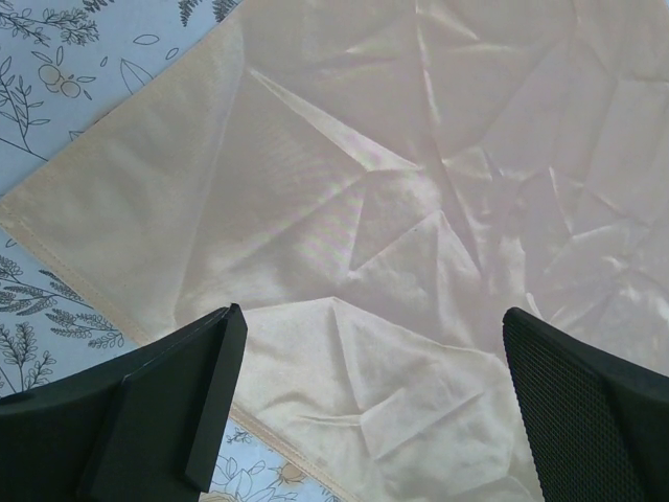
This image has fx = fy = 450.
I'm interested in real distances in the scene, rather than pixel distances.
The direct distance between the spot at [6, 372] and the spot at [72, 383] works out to 0.187 m.
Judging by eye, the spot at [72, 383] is 0.088 m from the camera.
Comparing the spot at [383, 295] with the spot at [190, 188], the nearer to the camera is the spot at [190, 188].
